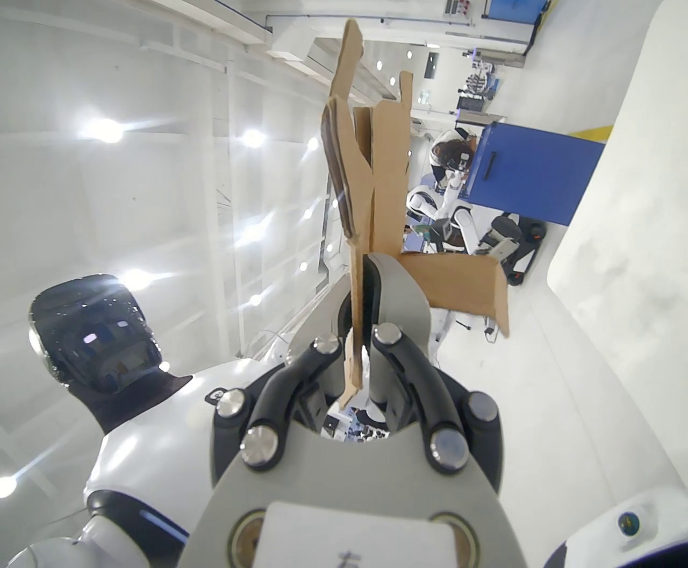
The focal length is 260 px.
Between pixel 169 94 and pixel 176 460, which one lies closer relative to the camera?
pixel 176 460

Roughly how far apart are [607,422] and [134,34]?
5433 millimetres

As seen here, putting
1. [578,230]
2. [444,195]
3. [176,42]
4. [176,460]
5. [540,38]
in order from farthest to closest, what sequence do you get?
[540,38], [176,42], [444,195], [578,230], [176,460]

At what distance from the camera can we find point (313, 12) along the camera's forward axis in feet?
13.420

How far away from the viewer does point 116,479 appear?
287 mm

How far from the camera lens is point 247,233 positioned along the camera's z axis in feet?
16.386

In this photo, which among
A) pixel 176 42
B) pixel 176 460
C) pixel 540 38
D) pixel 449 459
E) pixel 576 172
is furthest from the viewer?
pixel 540 38

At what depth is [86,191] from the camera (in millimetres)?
2812

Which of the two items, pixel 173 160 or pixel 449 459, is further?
pixel 173 160

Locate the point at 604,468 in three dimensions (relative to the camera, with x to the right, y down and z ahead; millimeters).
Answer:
(1056, 818, 1009)

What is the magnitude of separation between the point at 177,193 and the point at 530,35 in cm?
644.2

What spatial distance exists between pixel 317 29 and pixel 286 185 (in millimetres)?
2796

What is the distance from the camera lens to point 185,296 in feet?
13.872

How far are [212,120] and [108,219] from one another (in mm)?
2105

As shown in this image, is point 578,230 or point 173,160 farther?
point 173,160

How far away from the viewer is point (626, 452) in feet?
3.072

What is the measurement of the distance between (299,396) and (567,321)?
2105 millimetres

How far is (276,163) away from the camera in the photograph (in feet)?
17.074

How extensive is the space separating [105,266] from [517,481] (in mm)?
4770

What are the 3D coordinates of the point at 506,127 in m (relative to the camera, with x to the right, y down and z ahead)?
(0.757, -0.724, 1.257)

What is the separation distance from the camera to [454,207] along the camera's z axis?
250.3cm

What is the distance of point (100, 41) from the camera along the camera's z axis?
250.8 centimetres

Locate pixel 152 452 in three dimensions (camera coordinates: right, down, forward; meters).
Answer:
(-0.256, 0.226, 0.307)
